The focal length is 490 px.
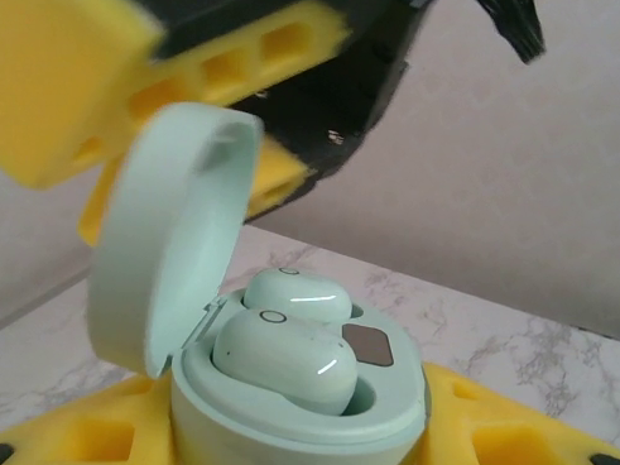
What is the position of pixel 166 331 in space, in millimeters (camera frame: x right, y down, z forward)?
(-21, 15, 72)

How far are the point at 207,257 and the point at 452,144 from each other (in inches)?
25.84

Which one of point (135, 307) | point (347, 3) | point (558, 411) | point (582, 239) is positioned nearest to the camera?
point (135, 307)

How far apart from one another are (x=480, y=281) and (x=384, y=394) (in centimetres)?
74.2

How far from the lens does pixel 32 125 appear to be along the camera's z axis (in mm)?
74

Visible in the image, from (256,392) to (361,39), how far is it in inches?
3.59

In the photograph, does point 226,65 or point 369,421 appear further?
point 226,65

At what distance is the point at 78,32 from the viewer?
0.065 m

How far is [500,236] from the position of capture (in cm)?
71.9

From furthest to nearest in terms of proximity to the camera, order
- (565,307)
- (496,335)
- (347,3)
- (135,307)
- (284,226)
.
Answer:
(284,226) → (565,307) → (496,335) → (347,3) → (135,307)

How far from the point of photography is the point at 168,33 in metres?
0.063

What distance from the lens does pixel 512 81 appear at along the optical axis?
2.061 ft

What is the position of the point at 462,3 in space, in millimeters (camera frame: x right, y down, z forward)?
(189, -283, 617)

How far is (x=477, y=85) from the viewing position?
64.9 centimetres

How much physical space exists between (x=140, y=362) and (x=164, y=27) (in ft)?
0.141

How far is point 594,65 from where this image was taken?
58.2cm

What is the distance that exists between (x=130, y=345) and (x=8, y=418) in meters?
0.521

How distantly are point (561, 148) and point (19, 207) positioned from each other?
0.686 meters

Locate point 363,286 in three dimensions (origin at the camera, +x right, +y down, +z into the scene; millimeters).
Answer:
(75, 77, 703)

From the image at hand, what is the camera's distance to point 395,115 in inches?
28.13

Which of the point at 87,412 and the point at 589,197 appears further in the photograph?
the point at 589,197

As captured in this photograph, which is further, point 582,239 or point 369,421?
point 582,239

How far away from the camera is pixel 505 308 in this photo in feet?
2.214
